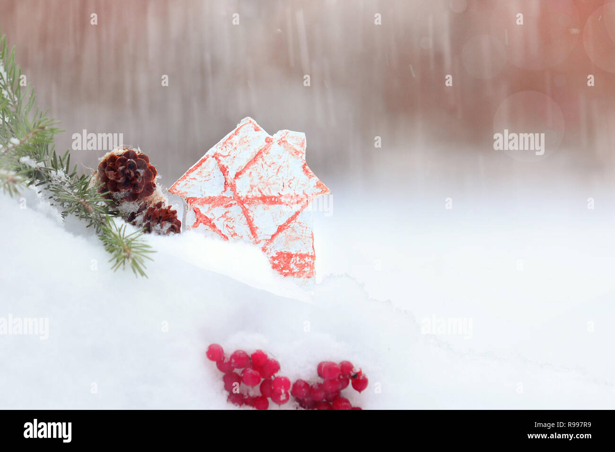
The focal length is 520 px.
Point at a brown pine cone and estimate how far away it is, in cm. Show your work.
Position in the image: (127, 176)
Opposite edges: (98, 171), (154, 180)
Size in the image = sqrt((154 - 98)**2 + (180 - 171)**2) = 57 px
Real size ~ 2.7 cm
Depth = focal length * real size / size in the image = 520 * 2.7 / 57 = 24.6 cm
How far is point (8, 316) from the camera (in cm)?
21.0
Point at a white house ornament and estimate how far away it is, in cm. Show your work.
Position in the image: (256, 195)
Opposite edges: (209, 149), (315, 255)
Size in the image = sqrt((315 - 209)**2 + (255 - 149)**2) = 150 px
Real size ~ 7.9 cm
Depth = focal length * real size / size in the image = 520 * 7.9 / 150 = 27.4 cm
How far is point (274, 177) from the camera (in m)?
0.28
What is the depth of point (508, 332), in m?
0.31
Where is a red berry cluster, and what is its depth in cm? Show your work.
Position in the image: (282, 384)
Opposite edges: (208, 357), (362, 390)
Size in the image = sqrt((362 - 208)**2 + (390 - 357)**2) = 157 px
Real size ~ 6.6 cm
Depth = focal length * real size / size in the image = 520 * 6.6 / 157 = 21.9 cm
